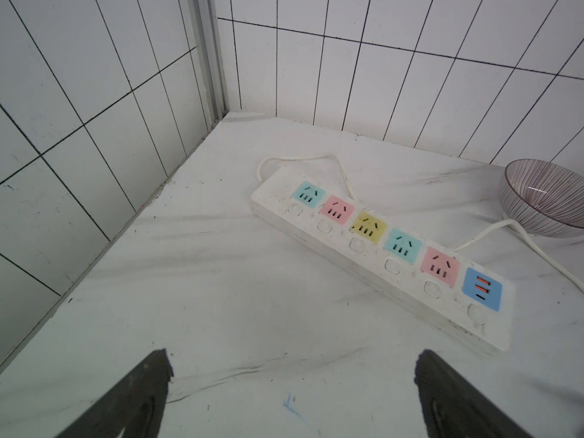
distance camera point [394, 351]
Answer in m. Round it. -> 0.25 m
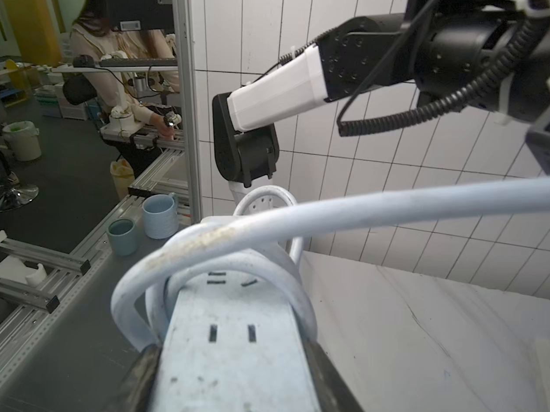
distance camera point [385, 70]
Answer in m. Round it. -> 0.26 m
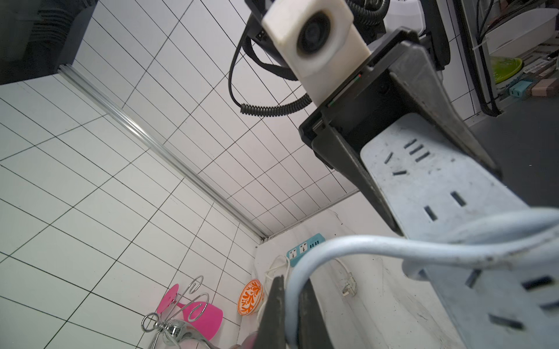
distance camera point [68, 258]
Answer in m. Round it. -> 0.45 m
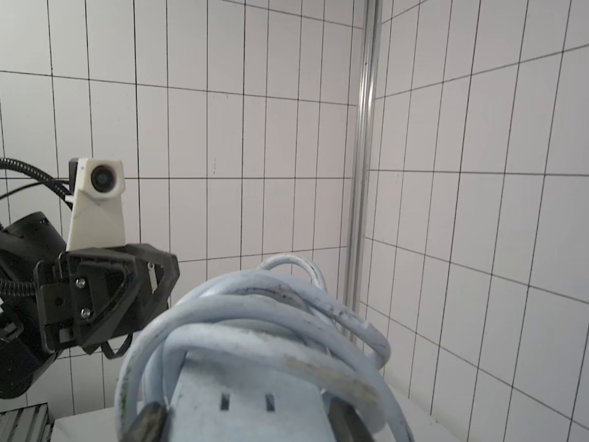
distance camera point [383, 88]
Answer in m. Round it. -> 0.85 m
